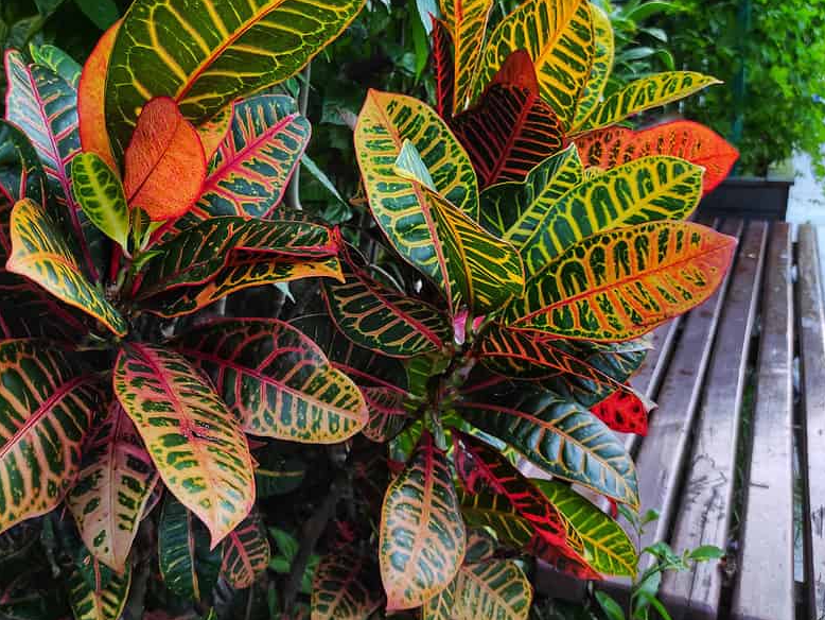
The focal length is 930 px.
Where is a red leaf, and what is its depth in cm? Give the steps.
Location: (660, 144)
Endpoints: (573, 142), (735, 153)
Apparent span = sqrt((735 - 573)^2 + (153 - 142)^2) = 162 px
True span ≈ 15.0 cm
Distance from the camera = focal length * true span / apparent span = 930 * 15.0 / 162 = 86.1 cm
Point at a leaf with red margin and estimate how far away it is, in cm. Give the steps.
Location: (420, 529)
Endpoints: (411, 607), (431, 435)
Apparent span = sqrt((431 - 411)^2 + (607 - 435)^2) = 173 px
True span ≈ 13.7 cm
Distance from the camera = focal length * true span / apparent span = 930 * 13.7 / 173 = 73.6 cm
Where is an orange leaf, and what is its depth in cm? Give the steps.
Location: (95, 100)
Endpoints: (93, 153), (104, 31)
Apparent span = sqrt((104 - 93)^2 + (153 - 31)^2) = 122 px
True span ≈ 8.8 cm
Distance from the camera = focal length * true span / apparent span = 930 * 8.8 / 122 = 67.1 cm
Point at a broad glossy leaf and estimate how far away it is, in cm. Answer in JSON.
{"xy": [233, 20], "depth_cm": 60.5}
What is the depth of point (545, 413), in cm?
77.5
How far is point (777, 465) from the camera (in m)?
1.251
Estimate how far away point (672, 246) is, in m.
0.665
